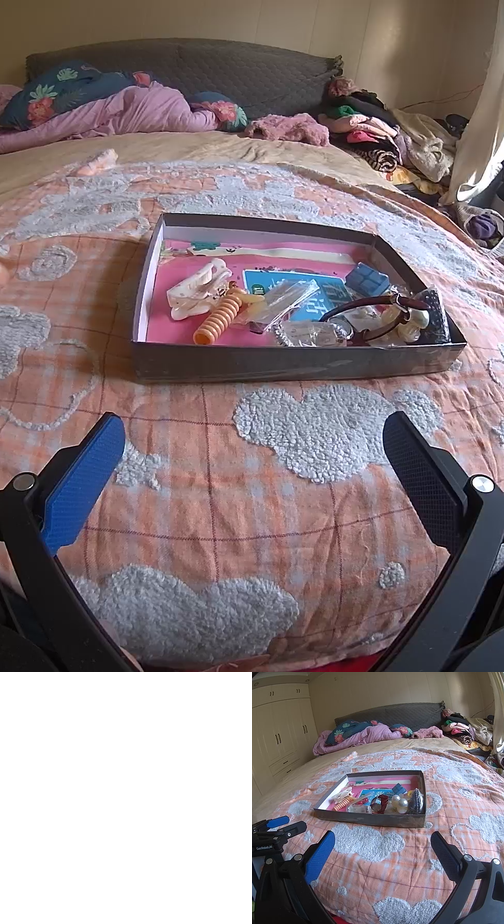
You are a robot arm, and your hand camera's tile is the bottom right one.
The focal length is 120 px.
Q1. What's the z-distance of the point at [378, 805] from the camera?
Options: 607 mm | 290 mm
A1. 290 mm

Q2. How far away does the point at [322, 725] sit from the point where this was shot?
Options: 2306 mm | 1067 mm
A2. 2306 mm

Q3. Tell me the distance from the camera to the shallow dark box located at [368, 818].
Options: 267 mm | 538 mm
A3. 267 mm

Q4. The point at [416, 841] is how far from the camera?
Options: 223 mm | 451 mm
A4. 223 mm

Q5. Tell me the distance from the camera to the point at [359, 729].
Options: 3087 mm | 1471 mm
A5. 1471 mm

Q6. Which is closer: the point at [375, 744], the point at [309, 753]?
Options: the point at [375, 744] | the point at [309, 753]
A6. the point at [375, 744]

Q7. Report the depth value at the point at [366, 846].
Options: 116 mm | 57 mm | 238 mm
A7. 238 mm

